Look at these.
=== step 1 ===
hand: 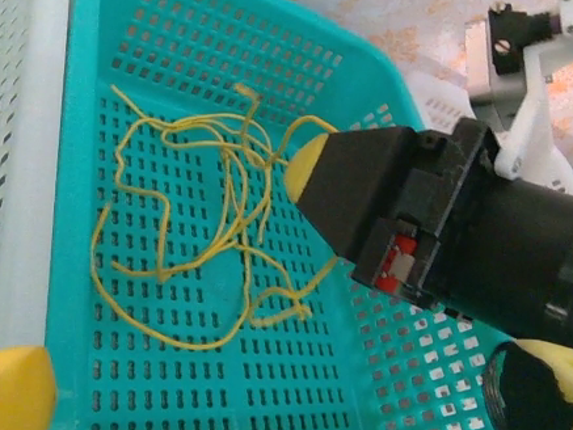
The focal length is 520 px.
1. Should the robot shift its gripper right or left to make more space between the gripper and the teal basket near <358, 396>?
left
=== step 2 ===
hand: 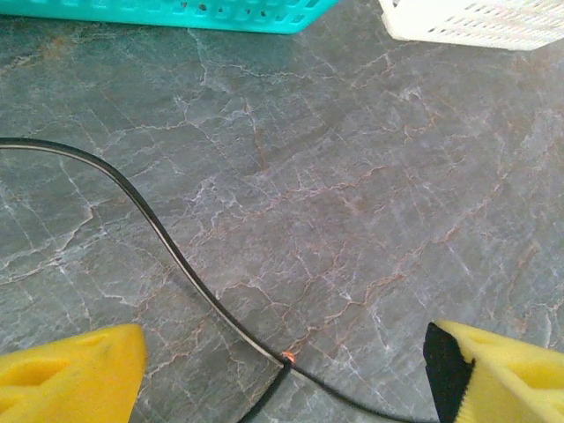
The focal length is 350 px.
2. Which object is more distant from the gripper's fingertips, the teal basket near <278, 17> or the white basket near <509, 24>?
white basket
